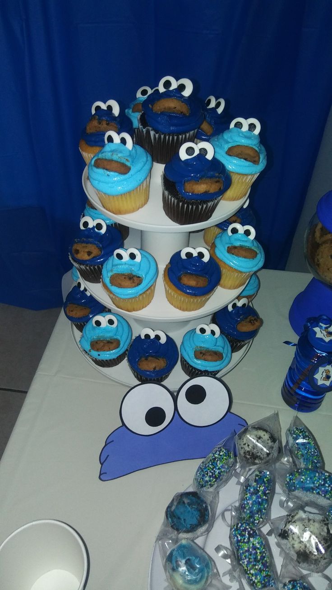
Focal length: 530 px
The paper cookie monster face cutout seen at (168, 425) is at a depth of 28.1 inches.
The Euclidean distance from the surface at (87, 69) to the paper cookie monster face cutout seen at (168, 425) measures 23.6 inches.
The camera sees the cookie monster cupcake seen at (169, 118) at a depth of 23.3 inches.
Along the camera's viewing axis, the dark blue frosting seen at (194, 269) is 25.5 inches out.
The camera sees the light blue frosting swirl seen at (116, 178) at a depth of 23.0 inches.
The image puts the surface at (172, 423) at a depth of 28.2 inches.
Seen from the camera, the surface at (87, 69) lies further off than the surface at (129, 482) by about 8.6 inches.
